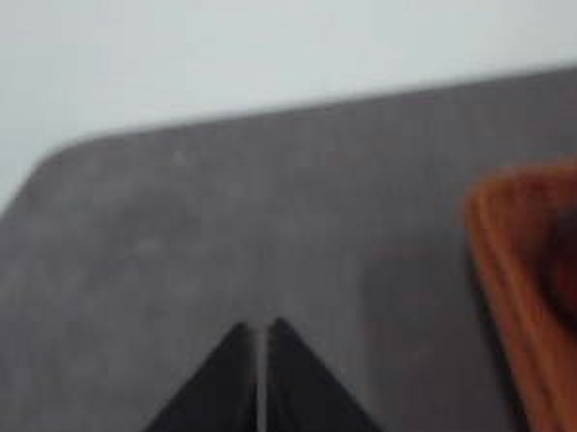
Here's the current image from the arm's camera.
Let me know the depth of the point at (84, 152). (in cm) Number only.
77.5

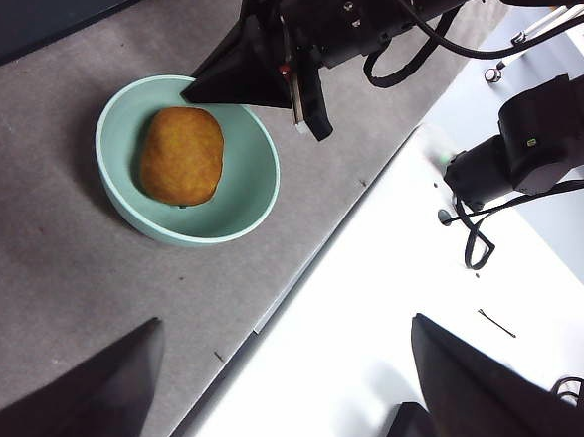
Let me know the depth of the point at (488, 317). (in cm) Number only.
46.8

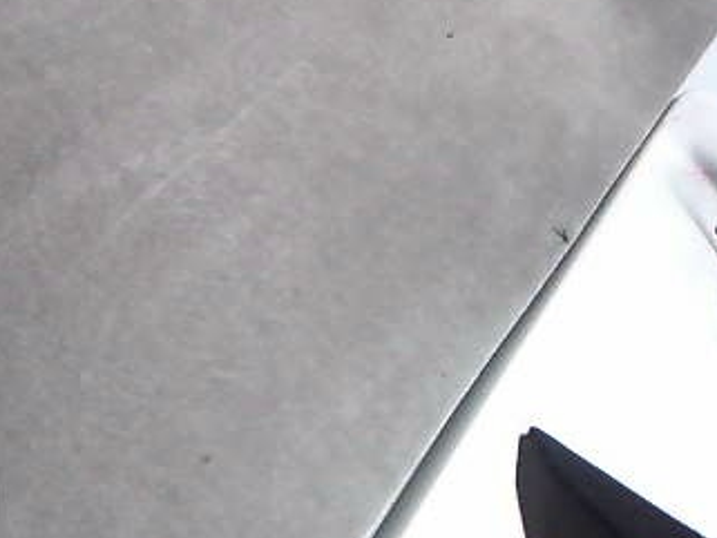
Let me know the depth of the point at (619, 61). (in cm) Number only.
53.7

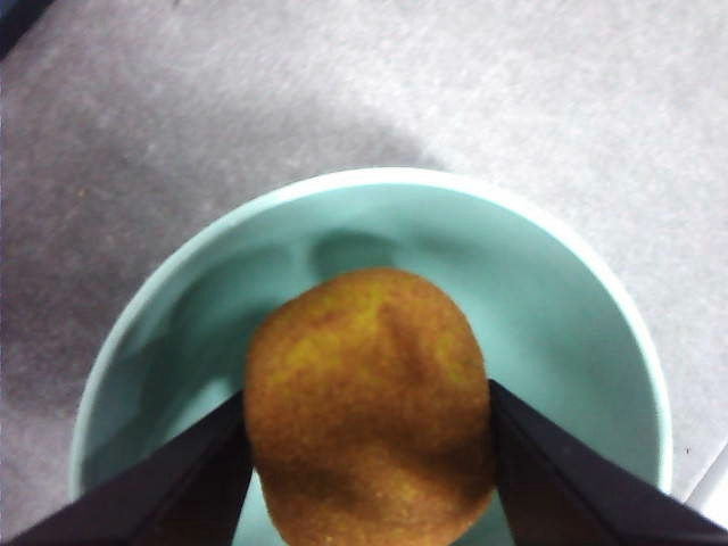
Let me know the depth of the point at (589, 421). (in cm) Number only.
12.5

